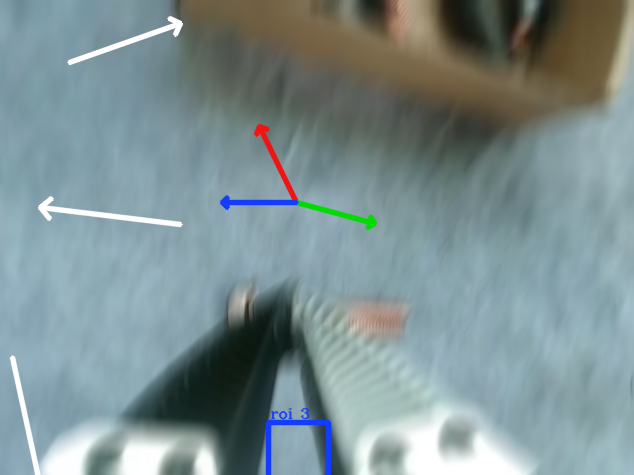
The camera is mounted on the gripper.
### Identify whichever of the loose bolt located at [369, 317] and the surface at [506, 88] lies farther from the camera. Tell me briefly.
The loose bolt located at [369, 317] is further.

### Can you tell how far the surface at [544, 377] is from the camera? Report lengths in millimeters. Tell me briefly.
205 millimeters or so.

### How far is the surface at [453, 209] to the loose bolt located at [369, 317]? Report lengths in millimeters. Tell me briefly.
Roughly 58 millimeters in a straight line.

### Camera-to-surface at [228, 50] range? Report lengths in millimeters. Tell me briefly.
Depth: 173 millimeters.

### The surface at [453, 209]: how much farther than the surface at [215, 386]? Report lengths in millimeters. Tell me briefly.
Around 99 millimeters, I think.

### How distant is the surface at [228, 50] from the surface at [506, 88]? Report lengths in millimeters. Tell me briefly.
roughly 103 millimeters

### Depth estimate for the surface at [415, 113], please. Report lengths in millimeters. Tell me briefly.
The depth is 186 millimeters.

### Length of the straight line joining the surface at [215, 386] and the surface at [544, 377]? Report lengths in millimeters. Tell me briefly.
Roughly 171 millimeters.

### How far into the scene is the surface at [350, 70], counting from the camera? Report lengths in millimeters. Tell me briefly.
Roughly 178 millimeters from the viewpoint.

